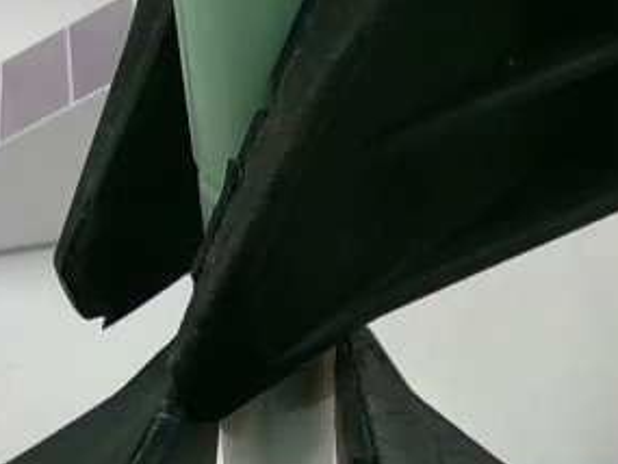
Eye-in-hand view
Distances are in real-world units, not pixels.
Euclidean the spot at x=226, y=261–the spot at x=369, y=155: 2.1cm
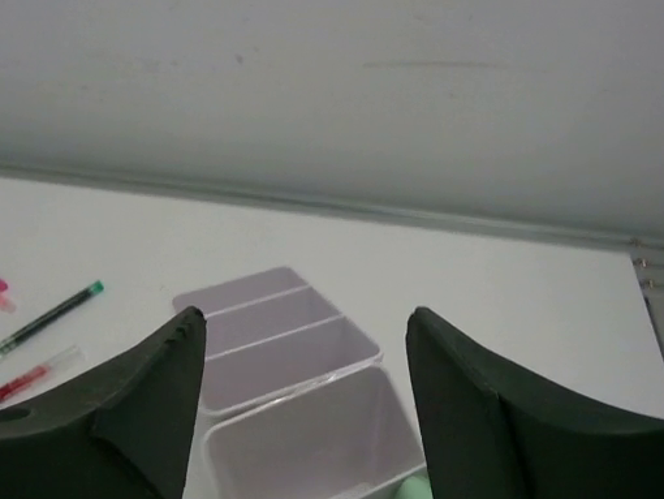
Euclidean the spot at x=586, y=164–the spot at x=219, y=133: 39.5cm
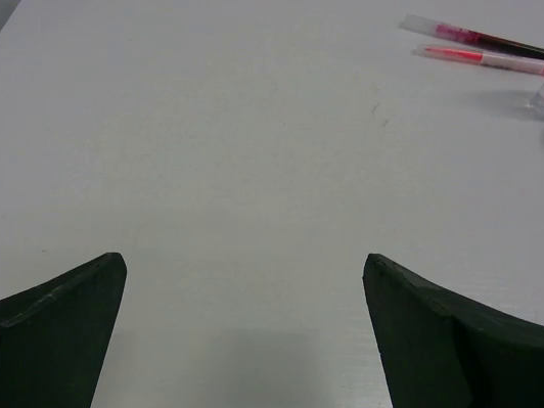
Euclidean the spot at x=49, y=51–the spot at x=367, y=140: 30.0cm
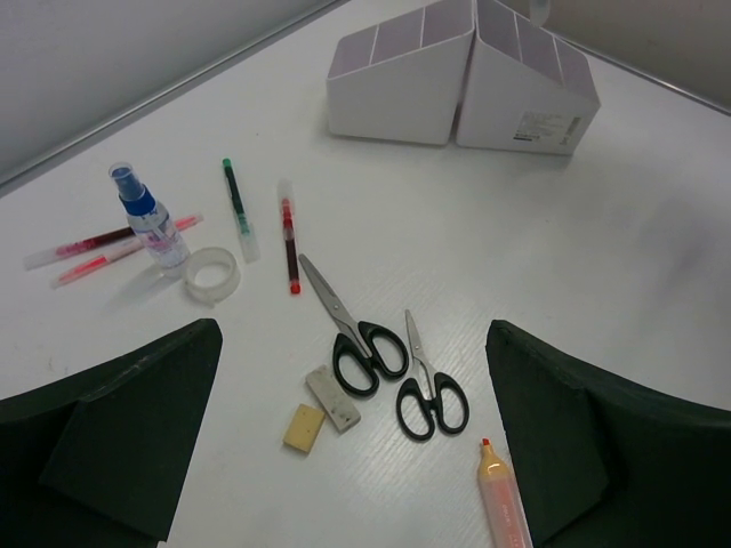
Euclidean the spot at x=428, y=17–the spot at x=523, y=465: 47.6cm
